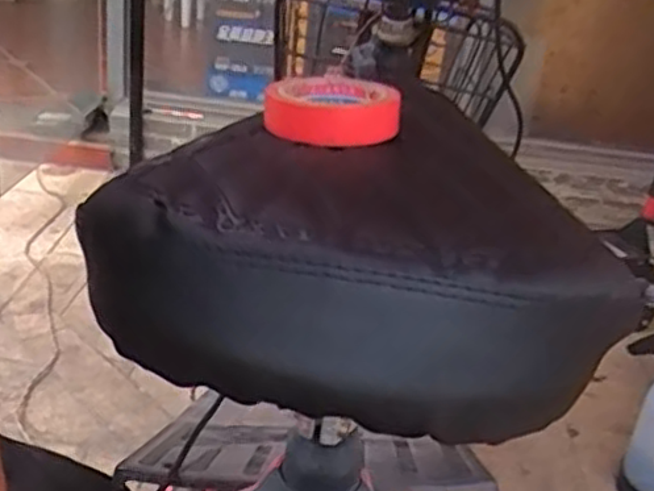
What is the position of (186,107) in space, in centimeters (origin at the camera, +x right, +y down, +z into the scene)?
(-37.0, -36.2, 210.1)

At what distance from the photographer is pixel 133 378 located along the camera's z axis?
4.415 feet

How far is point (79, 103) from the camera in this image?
2.355 metres

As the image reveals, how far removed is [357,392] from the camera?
246mm

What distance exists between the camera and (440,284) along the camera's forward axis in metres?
0.246

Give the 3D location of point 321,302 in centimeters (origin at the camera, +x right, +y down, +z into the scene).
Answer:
(-0.2, 1.7, 24.4)

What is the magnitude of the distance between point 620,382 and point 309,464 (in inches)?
52.39

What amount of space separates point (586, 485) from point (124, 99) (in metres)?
1.430

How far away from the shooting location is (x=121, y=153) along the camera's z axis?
2116mm

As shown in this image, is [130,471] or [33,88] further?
[33,88]

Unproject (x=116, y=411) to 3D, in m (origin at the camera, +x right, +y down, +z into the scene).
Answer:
(-0.350, 0.276, 1.311)

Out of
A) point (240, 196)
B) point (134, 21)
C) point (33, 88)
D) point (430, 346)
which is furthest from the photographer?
point (33, 88)

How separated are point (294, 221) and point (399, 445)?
0.401 m

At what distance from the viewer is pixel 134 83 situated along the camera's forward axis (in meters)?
2.046

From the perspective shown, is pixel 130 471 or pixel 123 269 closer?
pixel 123 269

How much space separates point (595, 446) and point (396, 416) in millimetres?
1251

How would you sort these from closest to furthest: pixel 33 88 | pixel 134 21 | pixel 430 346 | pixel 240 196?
pixel 430 346 < pixel 240 196 < pixel 134 21 < pixel 33 88

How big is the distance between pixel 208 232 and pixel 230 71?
1959mm

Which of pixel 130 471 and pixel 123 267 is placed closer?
pixel 123 267

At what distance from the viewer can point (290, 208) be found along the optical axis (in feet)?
0.862

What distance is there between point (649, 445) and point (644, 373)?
0.422 m

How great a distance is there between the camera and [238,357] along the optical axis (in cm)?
25.0

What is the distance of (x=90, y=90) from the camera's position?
7.717 ft
